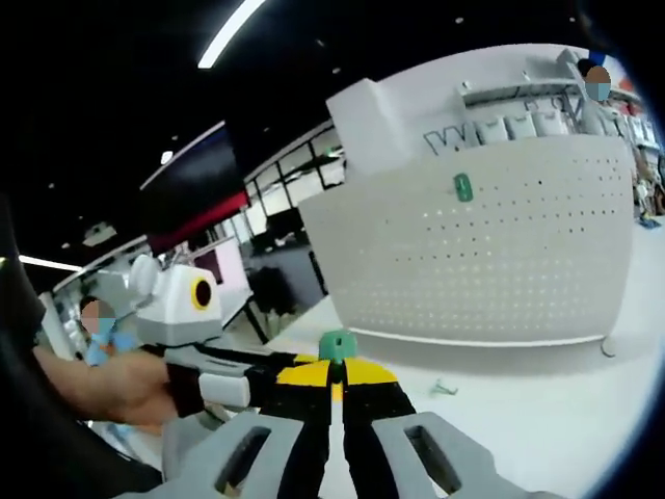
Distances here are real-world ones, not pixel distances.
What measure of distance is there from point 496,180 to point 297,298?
8.788 ft

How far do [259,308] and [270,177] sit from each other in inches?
127.11

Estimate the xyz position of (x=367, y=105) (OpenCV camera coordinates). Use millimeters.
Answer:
(389, -1913, 2279)

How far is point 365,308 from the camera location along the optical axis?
0.52 meters

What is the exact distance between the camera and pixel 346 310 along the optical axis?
567mm

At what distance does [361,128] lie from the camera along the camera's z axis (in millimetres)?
2466

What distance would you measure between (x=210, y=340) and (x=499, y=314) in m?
0.44

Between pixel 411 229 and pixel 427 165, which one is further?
pixel 411 229

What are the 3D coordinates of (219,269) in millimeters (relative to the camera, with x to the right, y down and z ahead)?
(-500, 53, 851)

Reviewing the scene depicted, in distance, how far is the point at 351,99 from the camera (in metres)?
2.34

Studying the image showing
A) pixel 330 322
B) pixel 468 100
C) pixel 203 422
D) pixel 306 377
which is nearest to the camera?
pixel 306 377

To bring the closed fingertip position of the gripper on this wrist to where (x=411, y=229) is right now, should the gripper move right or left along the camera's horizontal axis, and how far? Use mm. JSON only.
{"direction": "right", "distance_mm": 122}

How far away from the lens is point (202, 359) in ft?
0.39

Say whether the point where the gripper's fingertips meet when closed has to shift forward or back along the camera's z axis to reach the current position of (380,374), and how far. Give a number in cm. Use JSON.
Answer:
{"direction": "back", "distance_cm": 4.2}

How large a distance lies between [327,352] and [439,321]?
14.35 inches

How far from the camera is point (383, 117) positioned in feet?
7.38

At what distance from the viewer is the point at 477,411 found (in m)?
0.23

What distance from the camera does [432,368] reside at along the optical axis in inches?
14.31

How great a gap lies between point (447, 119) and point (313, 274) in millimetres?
2482

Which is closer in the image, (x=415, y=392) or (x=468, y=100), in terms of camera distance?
(x=415, y=392)

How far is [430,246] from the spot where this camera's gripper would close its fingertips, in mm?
290

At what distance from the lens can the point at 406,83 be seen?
205.9 cm

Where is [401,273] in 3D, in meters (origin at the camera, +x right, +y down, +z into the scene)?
(0.129, 0.033, 0.422)

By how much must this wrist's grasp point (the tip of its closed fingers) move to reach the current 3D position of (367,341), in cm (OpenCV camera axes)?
(6.6, 15.6, 39.4)

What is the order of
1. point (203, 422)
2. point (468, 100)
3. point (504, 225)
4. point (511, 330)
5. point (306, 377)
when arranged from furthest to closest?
1. point (468, 100)
2. point (203, 422)
3. point (511, 330)
4. point (504, 225)
5. point (306, 377)

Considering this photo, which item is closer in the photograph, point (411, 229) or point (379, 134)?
point (411, 229)

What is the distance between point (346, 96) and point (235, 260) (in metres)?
2.71
